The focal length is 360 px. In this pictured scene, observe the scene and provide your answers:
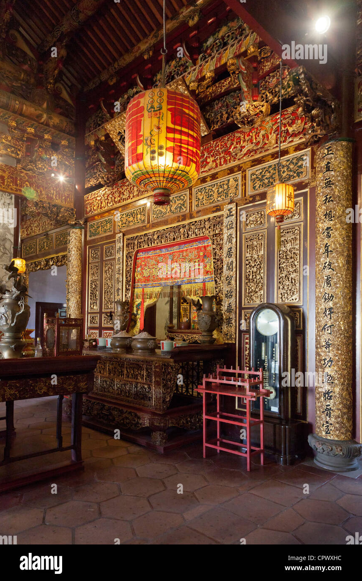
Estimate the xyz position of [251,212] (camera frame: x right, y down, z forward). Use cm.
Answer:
(83, -92, 420)

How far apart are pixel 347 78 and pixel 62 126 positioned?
15.7ft

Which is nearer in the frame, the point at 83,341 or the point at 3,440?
the point at 3,440

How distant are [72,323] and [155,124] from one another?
1689mm

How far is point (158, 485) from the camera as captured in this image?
8.76 ft

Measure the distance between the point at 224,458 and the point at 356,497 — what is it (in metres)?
1.15

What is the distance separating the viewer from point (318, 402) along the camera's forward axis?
3259 mm

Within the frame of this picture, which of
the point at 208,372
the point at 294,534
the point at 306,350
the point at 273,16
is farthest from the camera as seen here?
the point at 208,372

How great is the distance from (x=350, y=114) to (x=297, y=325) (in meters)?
2.06

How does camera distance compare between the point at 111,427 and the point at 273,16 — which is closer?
the point at 273,16

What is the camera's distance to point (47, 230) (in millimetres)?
8168

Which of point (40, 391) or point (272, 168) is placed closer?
point (40, 391)

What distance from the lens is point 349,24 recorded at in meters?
3.41

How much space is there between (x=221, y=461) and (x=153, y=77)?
500 cm

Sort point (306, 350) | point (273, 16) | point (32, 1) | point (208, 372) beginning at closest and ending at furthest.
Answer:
1. point (273, 16)
2. point (306, 350)
3. point (208, 372)
4. point (32, 1)

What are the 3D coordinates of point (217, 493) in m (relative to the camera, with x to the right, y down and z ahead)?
(0.26, 1.45, 2.55)

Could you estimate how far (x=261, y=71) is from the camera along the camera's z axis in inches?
159

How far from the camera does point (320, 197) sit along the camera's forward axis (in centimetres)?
337

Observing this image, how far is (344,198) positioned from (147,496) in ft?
9.67

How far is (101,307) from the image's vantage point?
21.1ft

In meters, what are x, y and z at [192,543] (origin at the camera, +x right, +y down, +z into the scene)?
(0.06, 1.36, 1.92)

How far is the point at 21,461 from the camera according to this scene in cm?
304

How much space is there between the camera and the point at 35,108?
584 centimetres
